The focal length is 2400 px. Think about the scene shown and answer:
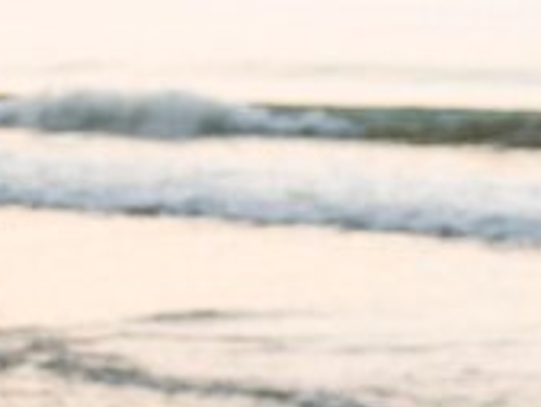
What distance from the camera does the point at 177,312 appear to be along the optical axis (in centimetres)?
1167

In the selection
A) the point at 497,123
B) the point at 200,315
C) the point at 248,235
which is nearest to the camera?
the point at 200,315

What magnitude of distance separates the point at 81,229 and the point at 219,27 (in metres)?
42.2

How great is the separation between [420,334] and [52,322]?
1.76 m

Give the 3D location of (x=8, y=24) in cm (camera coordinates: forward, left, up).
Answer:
(6281, 685, 471)

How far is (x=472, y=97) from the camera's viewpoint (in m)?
32.8

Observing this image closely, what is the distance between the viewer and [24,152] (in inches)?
881

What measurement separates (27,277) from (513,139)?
1055cm

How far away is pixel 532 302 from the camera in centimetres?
1233

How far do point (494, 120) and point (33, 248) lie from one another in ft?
30.8

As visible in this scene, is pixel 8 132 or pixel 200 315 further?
pixel 8 132

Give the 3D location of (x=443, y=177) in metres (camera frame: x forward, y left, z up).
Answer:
(19.62, -1.38, 0.20)

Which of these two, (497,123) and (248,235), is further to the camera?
(497,123)

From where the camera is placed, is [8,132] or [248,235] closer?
[248,235]

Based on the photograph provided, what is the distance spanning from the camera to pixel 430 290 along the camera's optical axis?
41.8 ft

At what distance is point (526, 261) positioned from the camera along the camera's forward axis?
570 inches

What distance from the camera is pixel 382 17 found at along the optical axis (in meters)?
64.8

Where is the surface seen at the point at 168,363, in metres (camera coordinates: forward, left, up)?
(9.98, 0.42, -0.66)

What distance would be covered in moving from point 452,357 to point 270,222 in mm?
6413

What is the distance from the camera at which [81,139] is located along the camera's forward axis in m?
24.0

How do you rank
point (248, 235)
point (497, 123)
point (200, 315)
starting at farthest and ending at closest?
point (497, 123)
point (248, 235)
point (200, 315)

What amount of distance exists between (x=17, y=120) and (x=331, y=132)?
3.60 m

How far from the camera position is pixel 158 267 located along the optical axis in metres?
13.7
